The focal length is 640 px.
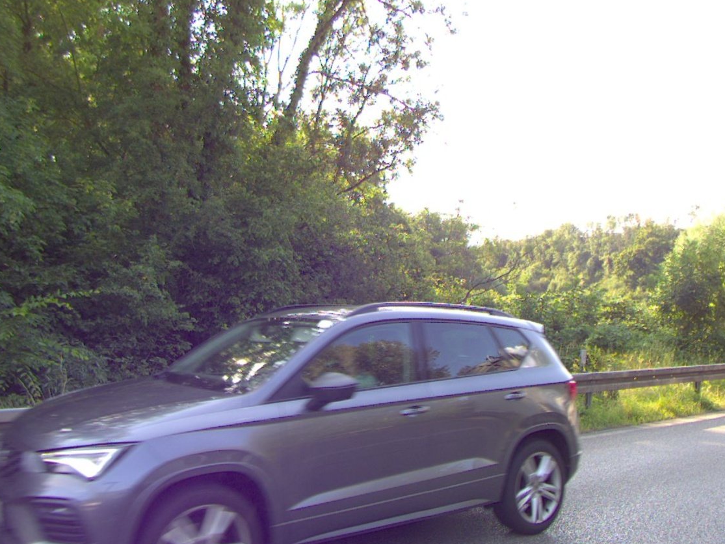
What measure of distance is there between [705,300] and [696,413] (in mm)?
10051

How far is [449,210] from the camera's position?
87.0 ft

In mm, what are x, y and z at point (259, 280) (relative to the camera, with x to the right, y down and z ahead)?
(-2371, 175, 14534)

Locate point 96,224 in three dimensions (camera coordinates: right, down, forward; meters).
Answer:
(-5.76, -1.00, 13.52)

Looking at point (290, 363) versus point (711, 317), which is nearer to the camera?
point (290, 363)

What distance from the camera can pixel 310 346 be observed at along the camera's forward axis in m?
5.32

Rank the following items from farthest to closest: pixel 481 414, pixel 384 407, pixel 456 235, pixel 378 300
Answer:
pixel 456 235, pixel 378 300, pixel 481 414, pixel 384 407

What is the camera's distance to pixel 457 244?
81.4 ft

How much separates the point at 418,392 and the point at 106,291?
878cm

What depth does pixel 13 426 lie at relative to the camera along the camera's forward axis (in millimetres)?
5182

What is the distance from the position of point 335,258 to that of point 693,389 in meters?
9.02

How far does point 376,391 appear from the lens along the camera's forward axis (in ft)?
12.8

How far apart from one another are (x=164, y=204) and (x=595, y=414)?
11733 millimetres

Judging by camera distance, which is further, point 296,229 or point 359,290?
point 296,229

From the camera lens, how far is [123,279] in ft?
37.3

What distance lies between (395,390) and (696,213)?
5154 centimetres

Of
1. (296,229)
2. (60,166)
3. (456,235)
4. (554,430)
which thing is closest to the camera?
(554,430)

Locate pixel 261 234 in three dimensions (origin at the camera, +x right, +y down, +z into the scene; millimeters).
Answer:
(-2300, -803, 14445)

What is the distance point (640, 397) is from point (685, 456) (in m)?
4.24

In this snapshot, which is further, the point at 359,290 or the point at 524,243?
the point at 524,243

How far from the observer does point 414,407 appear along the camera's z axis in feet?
12.9

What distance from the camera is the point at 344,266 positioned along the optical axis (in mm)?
17327

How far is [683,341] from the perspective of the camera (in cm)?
1942
